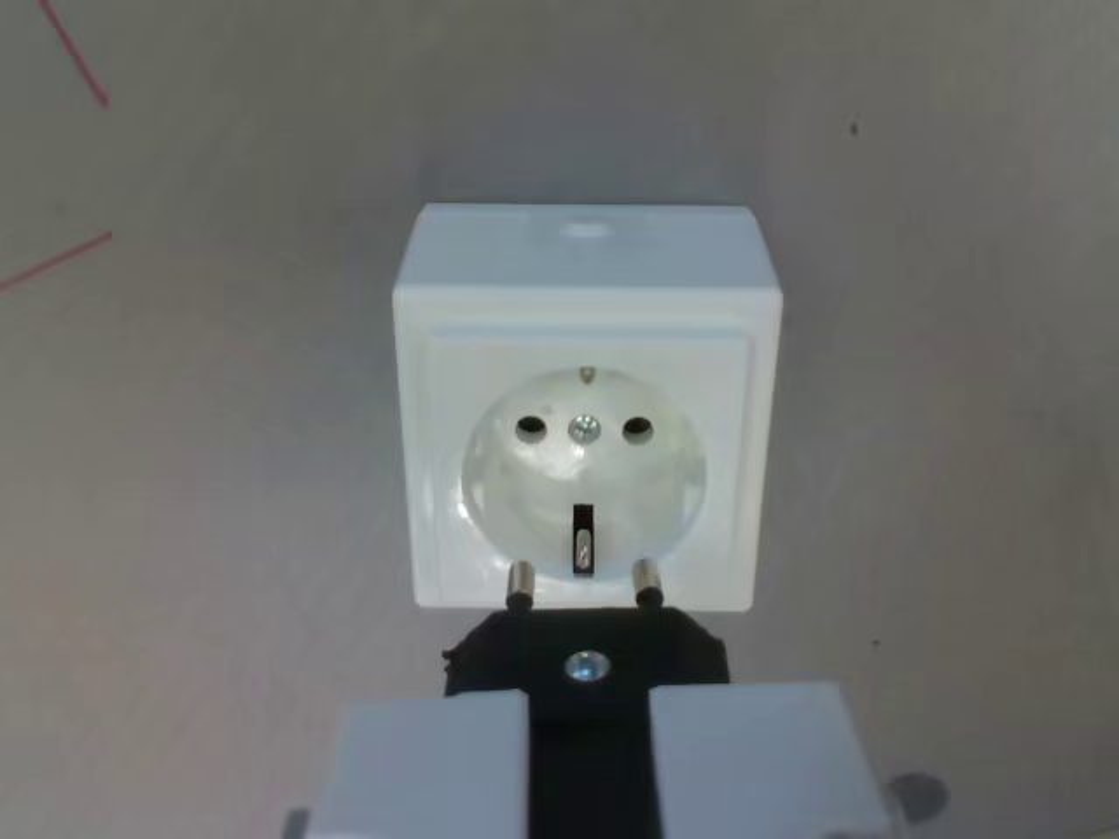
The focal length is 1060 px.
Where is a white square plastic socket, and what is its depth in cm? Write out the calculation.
Position in the image: (588, 348)
Opposite edges: (401, 404), (770, 408)
Size in the image = sqrt((770 - 401)^2 + (408 - 404)^2) = 369 px
Real size ≈ 5.8 cm
Distance from the camera = focal length * real size / size in the image = 1060 * 5.8 / 369 = 16.7 cm
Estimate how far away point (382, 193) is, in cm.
20.3
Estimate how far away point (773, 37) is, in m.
0.190
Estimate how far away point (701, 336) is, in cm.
16.0
